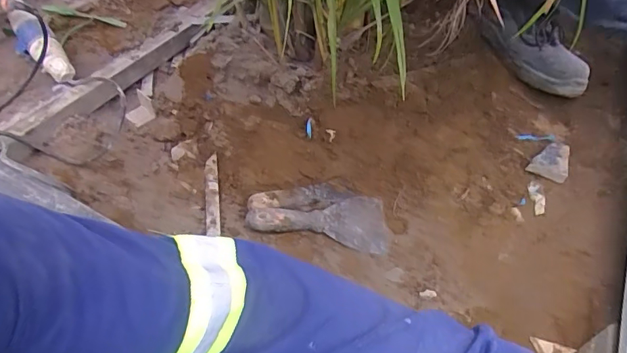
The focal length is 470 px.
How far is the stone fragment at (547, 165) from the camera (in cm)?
74.7
